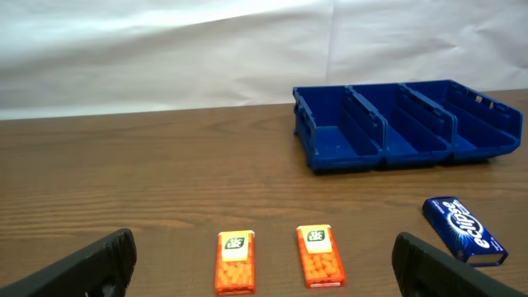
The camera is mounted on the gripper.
<question>Compute the distance along the gripper's forward axis from the finger tips to the orange box at (318, 247).</question>
<answer>0.132 m.</answer>
<question>Approach-axis distance from fingertips to the blue pack at (468, 239), please.</question>
<answer>0.135 m.</answer>
<question>How should I move, left or right, to get my gripper in line with the blue tray at (411, 110)?</question>
<answer>Right.</answer>
<question>Tell me which way, left or right, the TCP should go for the blue pack at (468, 239).</question>
<answer>Right.</answer>
<question>how far in front of the tool tip is the blue tray at (411, 110), along the approach</question>
<answer>0.374 m.</answer>
<question>The orange box at (318, 247), relative to the gripper: left side or right side?</question>
<answer>Right.</answer>
